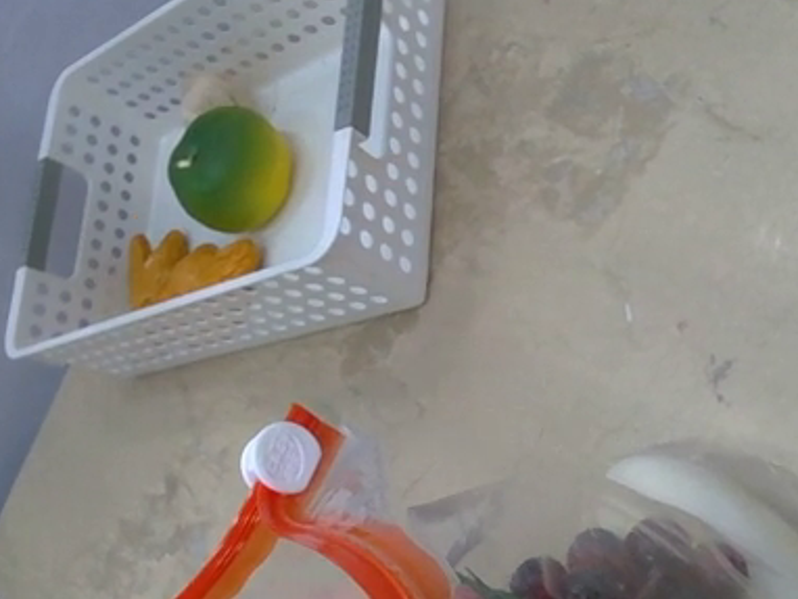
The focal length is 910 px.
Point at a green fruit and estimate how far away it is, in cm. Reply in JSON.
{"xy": [235, 157], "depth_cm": 53.4}
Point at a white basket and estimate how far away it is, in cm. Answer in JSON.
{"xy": [308, 21], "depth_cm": 54.5}
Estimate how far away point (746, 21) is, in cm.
39.4
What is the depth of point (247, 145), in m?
0.537
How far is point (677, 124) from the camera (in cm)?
40.4
